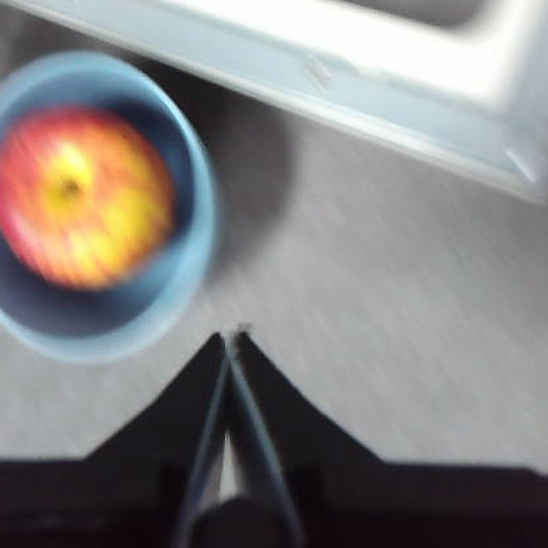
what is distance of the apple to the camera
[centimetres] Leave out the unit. 23.9
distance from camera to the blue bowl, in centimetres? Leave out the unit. 25.2
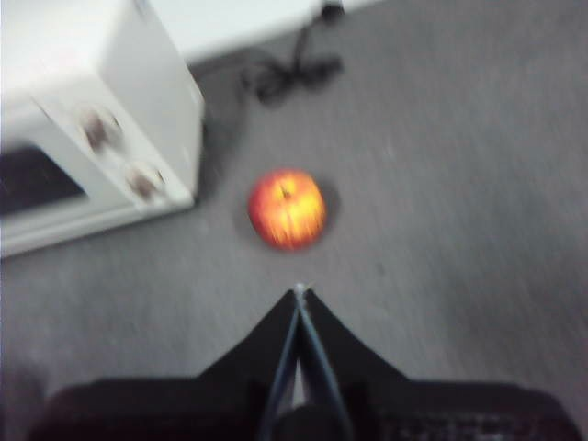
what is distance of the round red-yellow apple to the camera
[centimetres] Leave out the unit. 37.1
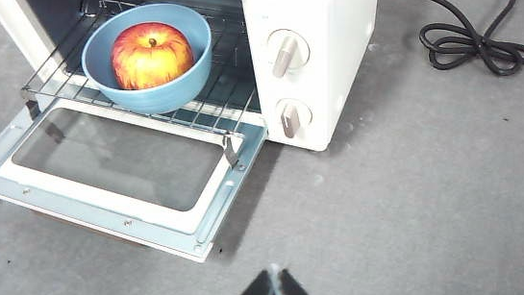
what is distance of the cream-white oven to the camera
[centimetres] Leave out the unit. 50.7
